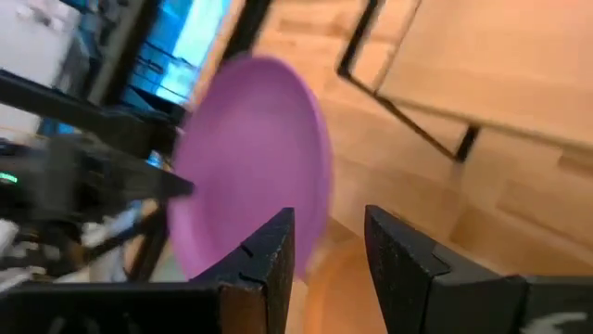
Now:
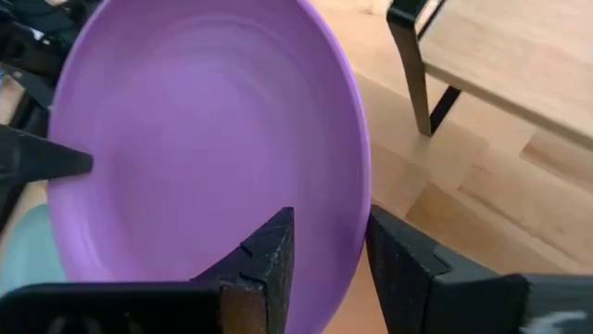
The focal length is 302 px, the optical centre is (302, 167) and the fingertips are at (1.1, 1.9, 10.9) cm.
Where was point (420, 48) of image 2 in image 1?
[377, 90]
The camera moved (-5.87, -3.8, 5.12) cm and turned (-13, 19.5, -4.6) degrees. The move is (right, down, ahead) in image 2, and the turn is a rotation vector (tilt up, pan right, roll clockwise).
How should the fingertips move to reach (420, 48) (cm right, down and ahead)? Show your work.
In image 1: (377, 90)
Lens distortion: small
Corrected for the turn = (377, 90) rotated by (13, -19.5, 4.6) degrees = (283, 17)
Shift in x = 283 - 420 = -137 px
Pixels from centre = 283 - 302 = -19 px
Depth = (focal length × move right - pixels from centre × move ahead) / shift = (302 × (-5.87) - (-19) × 5.12) / (-137) = (-1772.74 - (-97.28)) / (-137) = -1675.46 / (-137) = 12.2 cm
Right of the camera = (x - centre x) × depth / focal length = (420 - 302) × 12.2 / 302 = 4.8 cm
Down from the camera = (y - centre y) × depth / focal length = (48 - 167) × 12.2 / 302 = -4.8 cm
Offset = (right, down, depth) - fingertips = (4.8, -4.8, 12.2) - (1.1, 1.9, 10.9) = (3.7, -6.7, 1.3) cm
Between the fingers? no
